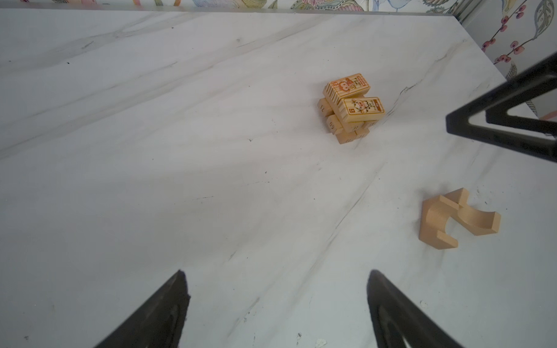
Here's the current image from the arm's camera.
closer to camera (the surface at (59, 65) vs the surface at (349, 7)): The surface at (59, 65).
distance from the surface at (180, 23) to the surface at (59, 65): 19.2 cm.
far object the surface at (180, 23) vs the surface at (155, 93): The surface at (180, 23).
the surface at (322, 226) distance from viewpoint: 27.3 cm.
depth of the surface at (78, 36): 32.1 cm.
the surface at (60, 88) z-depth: 28.4 cm.
